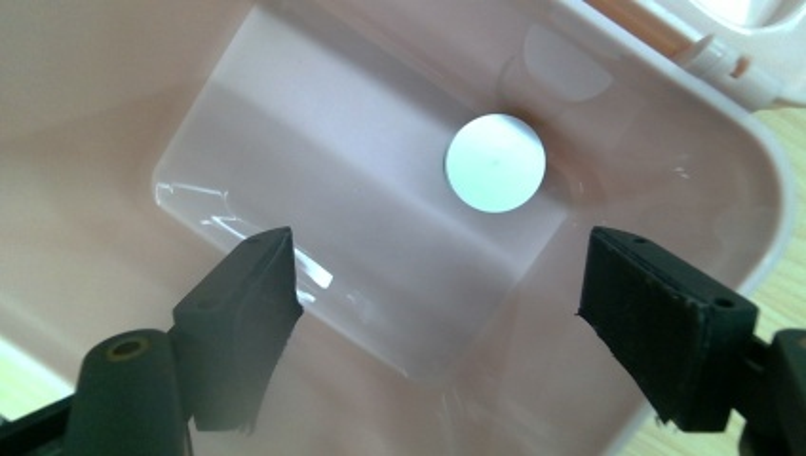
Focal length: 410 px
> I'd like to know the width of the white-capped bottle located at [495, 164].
4.0 centimeters.
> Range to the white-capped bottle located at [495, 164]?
17.0 centimeters.
